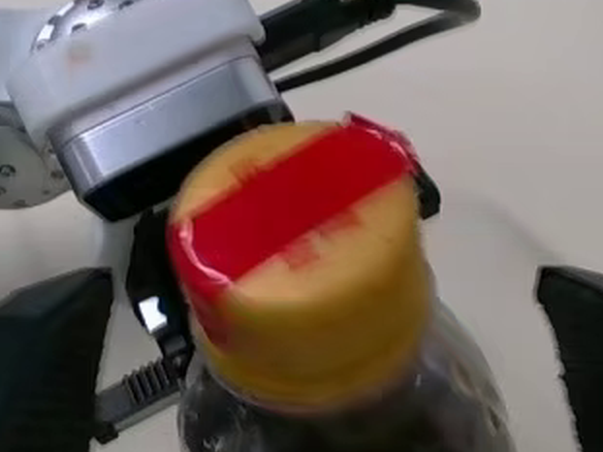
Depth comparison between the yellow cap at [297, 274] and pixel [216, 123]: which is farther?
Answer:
pixel [216, 123]
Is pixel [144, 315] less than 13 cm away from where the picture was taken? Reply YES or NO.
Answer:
NO
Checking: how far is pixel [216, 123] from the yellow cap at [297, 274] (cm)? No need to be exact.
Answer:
6
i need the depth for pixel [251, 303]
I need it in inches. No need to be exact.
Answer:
3
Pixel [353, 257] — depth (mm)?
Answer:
80
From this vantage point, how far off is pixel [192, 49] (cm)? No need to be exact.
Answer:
13
